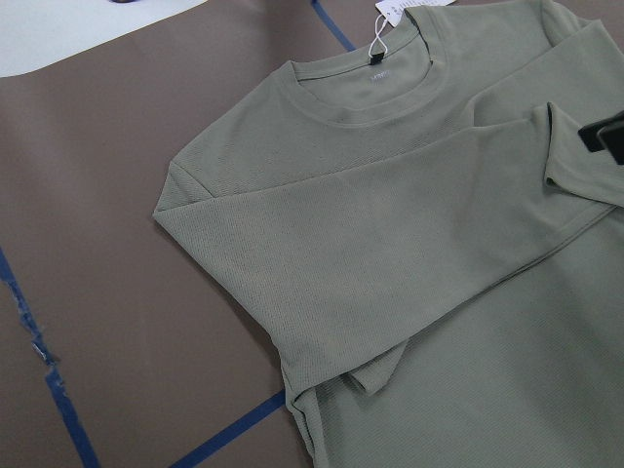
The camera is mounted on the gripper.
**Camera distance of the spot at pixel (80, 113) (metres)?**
around 0.440 metres

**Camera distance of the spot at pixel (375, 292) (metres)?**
around 0.393 metres

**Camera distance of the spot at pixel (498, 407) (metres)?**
around 0.364 metres

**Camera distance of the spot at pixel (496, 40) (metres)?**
around 0.523 metres

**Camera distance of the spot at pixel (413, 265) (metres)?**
around 0.405 metres

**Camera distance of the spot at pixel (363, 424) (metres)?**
around 0.352 metres

